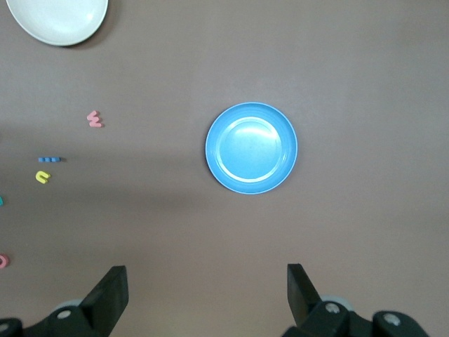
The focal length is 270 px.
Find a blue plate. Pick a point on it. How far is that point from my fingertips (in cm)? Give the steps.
Where the fingertips would meet: pixel (208, 268), depth ≈ 16.4 cm
Blue plate: pixel (251, 142), depth ≈ 59.7 cm
Ahead = object depth - fingertip depth = 59.7 - 16.4 = 43.3 cm
Right of the fingertips ≈ 6.6 cm
Down from the fingertips ≈ -12.0 cm
Straight-line distance = √(ahead² + right² + down²) = √(43.3² + 6.6² + (-12.0)²) = 45.4 cm
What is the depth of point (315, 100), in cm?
58.9
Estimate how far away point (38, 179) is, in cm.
59.8
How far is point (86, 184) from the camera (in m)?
0.607
